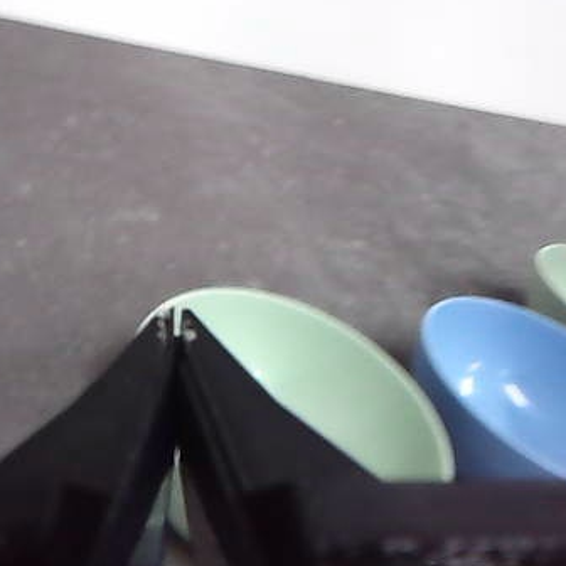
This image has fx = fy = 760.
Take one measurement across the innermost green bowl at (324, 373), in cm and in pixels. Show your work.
Physical size ≈ 12.7 cm
Edge pixels: (215, 288), (453, 469)
Apparent size = sqrt((453 - 215)^2 + (469 - 288)^2) = 299 px
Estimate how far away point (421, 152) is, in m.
0.835
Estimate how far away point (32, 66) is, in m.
0.699
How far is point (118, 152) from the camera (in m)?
0.598
